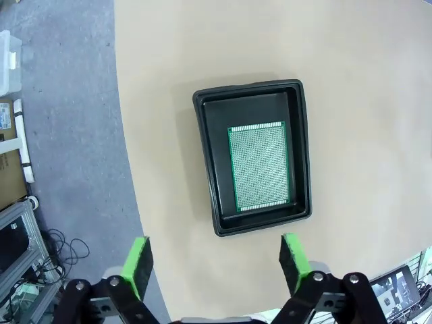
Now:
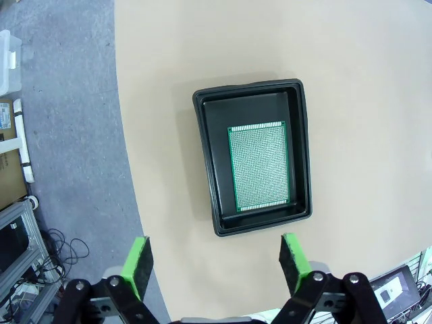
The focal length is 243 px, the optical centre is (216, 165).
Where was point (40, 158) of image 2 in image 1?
[40, 159]
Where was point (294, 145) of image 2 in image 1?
[294, 145]
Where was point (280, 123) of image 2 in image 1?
[280, 124]
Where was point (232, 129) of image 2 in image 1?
[232, 129]
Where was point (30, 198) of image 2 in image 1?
[30, 198]
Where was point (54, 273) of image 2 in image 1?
[54, 273]
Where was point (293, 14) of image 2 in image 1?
[292, 15]
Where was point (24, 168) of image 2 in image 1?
[24, 168]
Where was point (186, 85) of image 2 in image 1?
[186, 86]
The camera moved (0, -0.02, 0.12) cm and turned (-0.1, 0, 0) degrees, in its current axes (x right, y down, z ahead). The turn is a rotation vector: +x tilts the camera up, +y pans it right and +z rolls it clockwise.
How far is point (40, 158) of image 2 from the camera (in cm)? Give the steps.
In image 1: (40, 159)
Lens distortion: too large to triangulate
Estimated depth ~ 111.4 cm
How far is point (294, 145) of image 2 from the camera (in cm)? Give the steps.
In image 1: (294, 145)
Lens distortion: small
Corrected for the turn = (294, 145) rotated by (0.1, 0, 0) degrees = (294, 145)
Parallax in x = 294 - 294 = 0 px, too small to triangulate
Estimated depth ~ 32.0 cm
